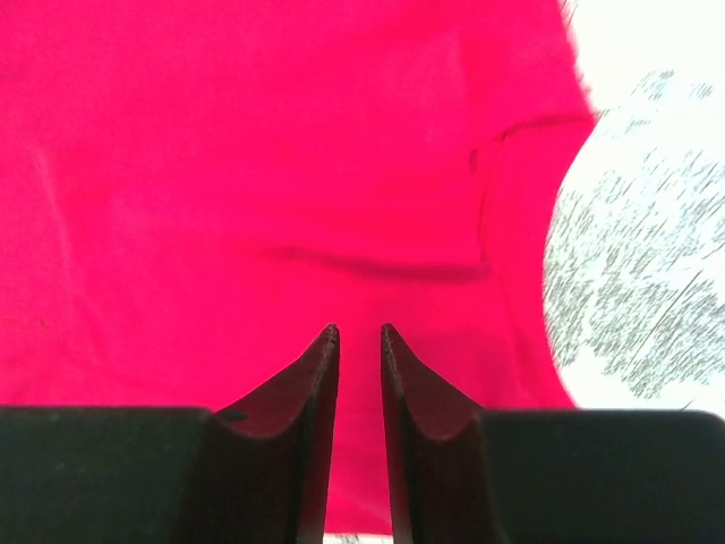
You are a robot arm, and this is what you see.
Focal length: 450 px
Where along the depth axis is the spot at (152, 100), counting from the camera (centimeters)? 19.2
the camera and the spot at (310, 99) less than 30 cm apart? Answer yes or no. yes
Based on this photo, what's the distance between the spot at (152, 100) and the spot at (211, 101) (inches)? 1.1
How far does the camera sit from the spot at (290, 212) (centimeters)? 19.4
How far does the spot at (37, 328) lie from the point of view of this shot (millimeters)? 231
